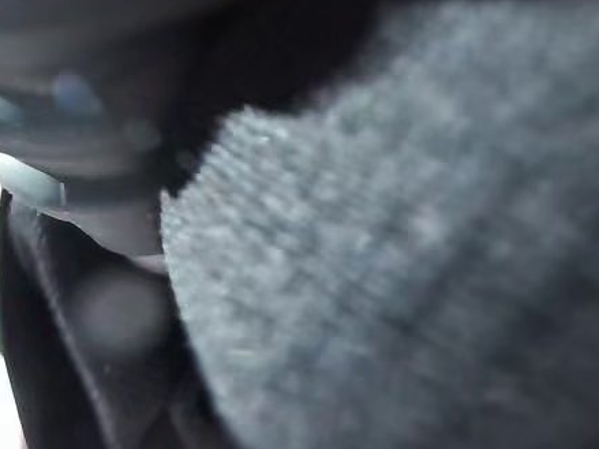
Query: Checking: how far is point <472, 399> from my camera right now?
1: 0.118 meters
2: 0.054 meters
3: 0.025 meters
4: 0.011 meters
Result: 2
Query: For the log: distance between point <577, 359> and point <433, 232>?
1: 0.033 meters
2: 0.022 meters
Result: 2
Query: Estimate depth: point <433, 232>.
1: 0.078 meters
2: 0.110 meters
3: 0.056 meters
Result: 3
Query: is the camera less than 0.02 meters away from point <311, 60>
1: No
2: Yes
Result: 1
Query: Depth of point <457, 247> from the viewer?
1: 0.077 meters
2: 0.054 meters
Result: 2
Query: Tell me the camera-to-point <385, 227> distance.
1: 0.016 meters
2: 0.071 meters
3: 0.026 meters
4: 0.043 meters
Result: 4
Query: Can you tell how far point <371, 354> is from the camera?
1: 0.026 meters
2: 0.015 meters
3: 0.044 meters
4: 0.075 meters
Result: 3
